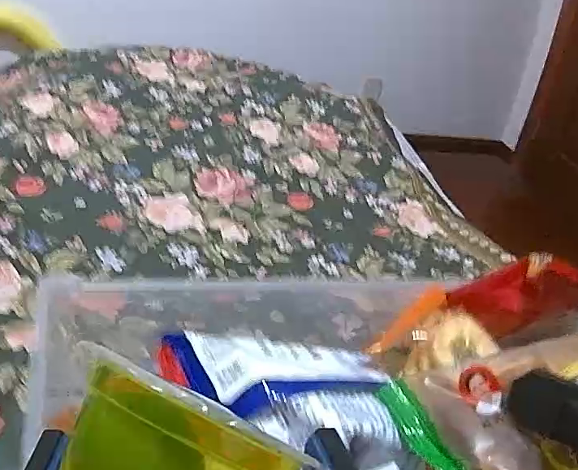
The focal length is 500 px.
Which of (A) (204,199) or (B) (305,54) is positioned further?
(B) (305,54)

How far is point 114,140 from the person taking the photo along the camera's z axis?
501mm

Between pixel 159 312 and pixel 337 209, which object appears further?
pixel 337 209

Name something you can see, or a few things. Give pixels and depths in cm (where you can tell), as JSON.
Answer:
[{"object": "floral bedspread", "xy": [176, 178], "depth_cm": 49.0}, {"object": "blue-and-white foil pouch", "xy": [273, 380], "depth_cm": 15.8}, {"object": "clear plastic bin", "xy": [62, 347]}]

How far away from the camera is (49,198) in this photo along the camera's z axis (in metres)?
0.410

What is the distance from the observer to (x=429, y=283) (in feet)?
0.795

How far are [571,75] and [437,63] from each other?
0.627m

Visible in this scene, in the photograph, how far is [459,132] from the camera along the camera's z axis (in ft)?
7.163

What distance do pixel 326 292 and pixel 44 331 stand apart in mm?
120

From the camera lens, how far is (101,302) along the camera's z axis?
185 millimetres

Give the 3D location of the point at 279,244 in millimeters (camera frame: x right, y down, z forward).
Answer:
(-8, 9, 450)

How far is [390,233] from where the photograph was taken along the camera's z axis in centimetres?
50.6

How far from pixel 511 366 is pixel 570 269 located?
0.050 meters

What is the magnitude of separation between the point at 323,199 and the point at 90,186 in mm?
236

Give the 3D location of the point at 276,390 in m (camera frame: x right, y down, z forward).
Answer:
(-0.003, 0.049, 0.154)

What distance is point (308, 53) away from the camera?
165.0 cm

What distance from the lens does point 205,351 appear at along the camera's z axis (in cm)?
16.9

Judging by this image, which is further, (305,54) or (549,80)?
(549,80)
